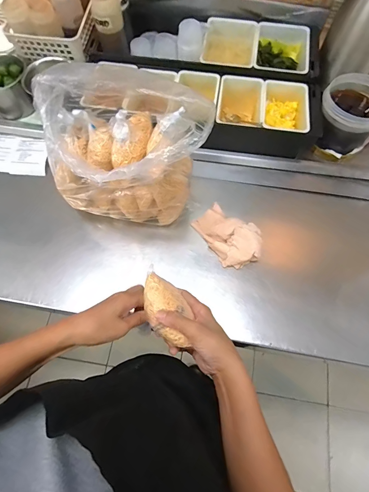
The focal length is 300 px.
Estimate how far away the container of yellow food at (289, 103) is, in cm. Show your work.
Endpoints: (285, 81), (285, 130)
Physical span ≈ 10.2 cm
Span in the image = 130 - 81 = 49 px
Depth = focal length × physical span / span in the image = 300 × 10.2 / 49 = 62.4 cm
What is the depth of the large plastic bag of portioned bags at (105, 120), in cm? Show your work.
Endpoints: (34, 105), (214, 105)
Physical span ≈ 28.6 cm
Span in the image = 214 - 34 = 180 px
Depth = focal length × physical span / span in the image = 300 × 28.6 / 180 = 47.7 cm
